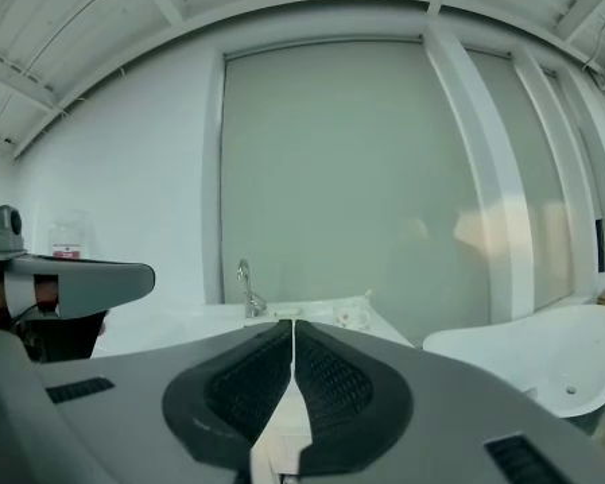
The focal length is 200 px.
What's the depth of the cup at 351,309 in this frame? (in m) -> 0.849
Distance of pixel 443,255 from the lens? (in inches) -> 39.4
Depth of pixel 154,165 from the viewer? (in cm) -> 95.7
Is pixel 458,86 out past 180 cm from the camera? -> no
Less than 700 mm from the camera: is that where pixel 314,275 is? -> no
